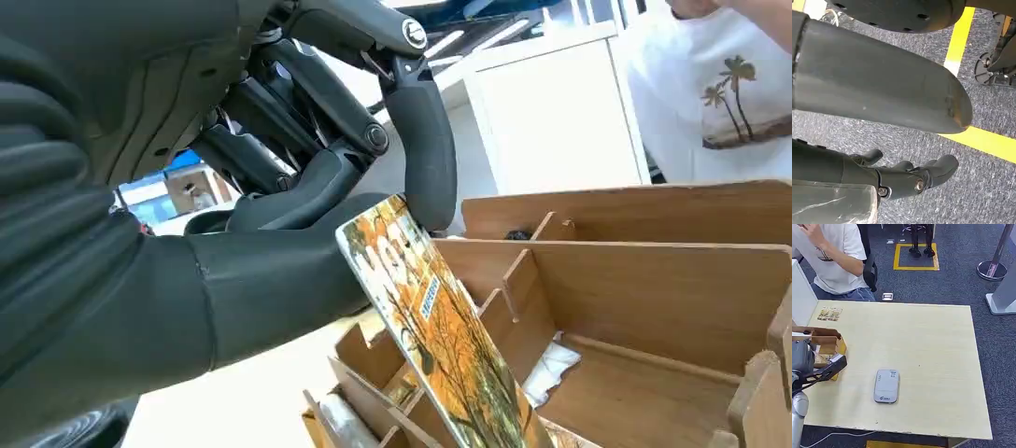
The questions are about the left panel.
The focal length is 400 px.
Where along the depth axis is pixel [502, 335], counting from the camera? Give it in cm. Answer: Approximately 18.7 centimetres.
